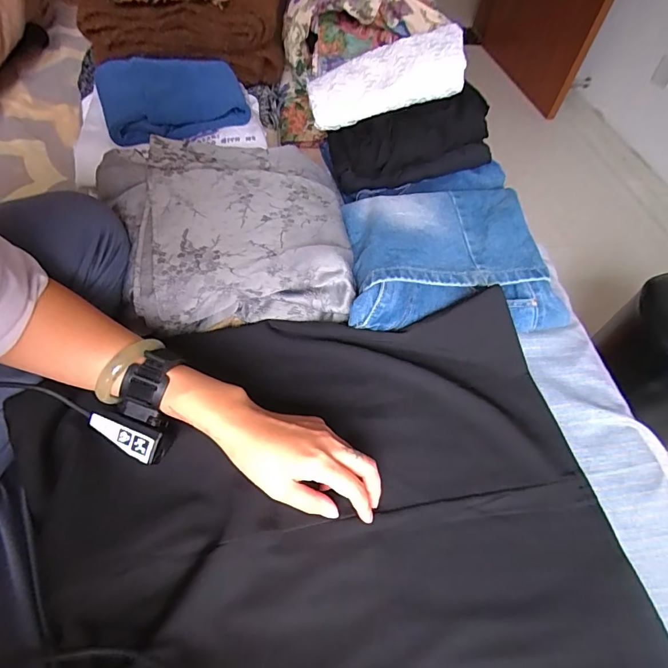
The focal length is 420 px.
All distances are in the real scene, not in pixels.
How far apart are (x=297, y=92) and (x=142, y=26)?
249 millimetres

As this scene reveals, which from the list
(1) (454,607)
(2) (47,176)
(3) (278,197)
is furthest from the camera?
(2) (47,176)

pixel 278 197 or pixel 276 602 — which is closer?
pixel 276 602

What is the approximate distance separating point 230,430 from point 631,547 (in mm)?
376

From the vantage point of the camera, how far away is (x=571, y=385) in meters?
0.476

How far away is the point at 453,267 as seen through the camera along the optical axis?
498mm

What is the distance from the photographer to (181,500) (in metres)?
0.375

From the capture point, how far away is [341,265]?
464 millimetres

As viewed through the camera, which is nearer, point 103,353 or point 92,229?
point 103,353

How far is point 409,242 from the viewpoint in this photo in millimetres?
492

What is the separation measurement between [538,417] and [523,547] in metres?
0.135

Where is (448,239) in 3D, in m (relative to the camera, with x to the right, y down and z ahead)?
(0.143, -0.119, 0.523)

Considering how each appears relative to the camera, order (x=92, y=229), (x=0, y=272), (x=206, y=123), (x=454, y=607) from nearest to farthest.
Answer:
(x=0, y=272), (x=454, y=607), (x=92, y=229), (x=206, y=123)

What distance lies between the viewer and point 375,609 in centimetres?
33.5

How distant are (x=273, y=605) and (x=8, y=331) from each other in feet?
0.988

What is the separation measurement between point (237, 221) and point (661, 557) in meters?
0.525

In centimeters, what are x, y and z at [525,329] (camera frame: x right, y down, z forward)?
(22.7, -0.5, 49.5)

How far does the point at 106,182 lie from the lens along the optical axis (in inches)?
19.68

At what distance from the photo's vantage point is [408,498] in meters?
0.392

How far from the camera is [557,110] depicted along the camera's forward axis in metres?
1.849

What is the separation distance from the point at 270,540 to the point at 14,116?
2.762 feet

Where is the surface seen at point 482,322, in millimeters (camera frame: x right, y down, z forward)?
(164, -12, 460)

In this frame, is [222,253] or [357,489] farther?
[222,253]
